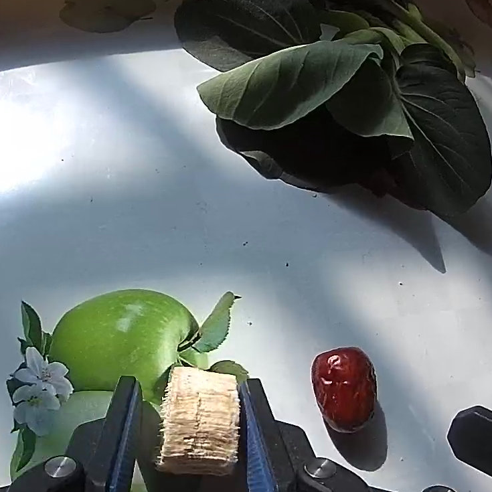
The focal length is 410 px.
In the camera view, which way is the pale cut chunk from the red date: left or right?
Left
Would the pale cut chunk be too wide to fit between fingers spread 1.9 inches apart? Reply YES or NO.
NO
